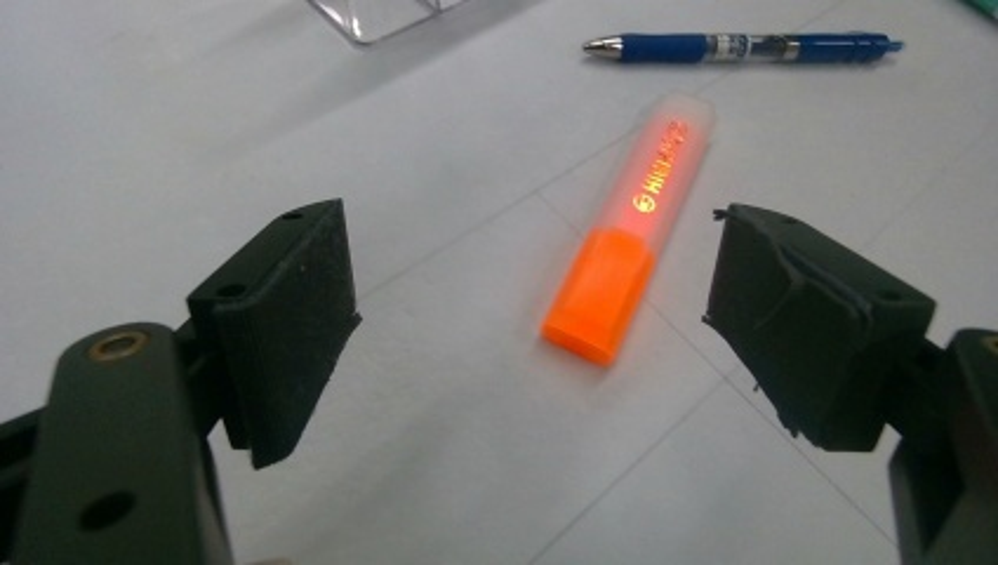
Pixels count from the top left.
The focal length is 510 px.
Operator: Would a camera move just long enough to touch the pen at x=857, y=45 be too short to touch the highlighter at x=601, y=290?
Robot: no
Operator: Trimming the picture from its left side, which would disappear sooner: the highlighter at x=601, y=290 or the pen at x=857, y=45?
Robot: the highlighter
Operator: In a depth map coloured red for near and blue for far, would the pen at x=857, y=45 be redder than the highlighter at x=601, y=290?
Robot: no
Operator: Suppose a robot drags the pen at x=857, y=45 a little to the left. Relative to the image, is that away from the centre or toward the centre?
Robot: toward the centre
